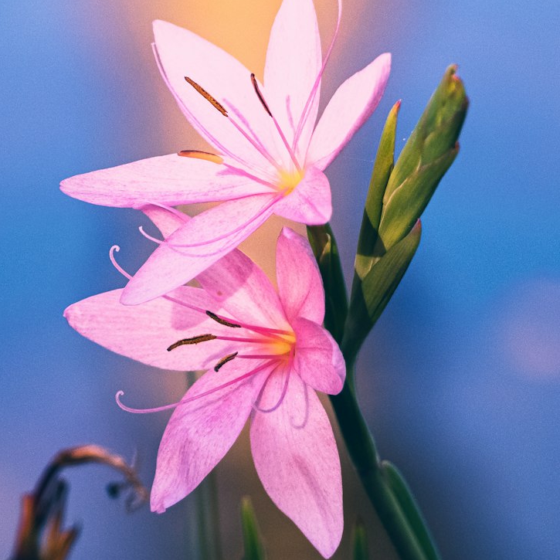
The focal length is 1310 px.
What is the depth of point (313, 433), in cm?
20.7
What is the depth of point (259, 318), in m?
0.215
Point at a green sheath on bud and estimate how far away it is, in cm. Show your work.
Position in the image: (399, 206)
Opposite edges: (346, 361), (453, 65)
Size in pixels = √((453 - 346)² + (361 - 65)²) = 315 px
Real size ≈ 4.9 cm
Depth = focal length × real size / size in pixels = 1310 × 4.9 / 315 = 20.4 cm
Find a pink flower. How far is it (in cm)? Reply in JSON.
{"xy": [242, 141], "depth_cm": 22.3}
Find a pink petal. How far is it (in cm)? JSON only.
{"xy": [293, 56], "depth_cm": 21.9}
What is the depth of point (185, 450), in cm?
21.5
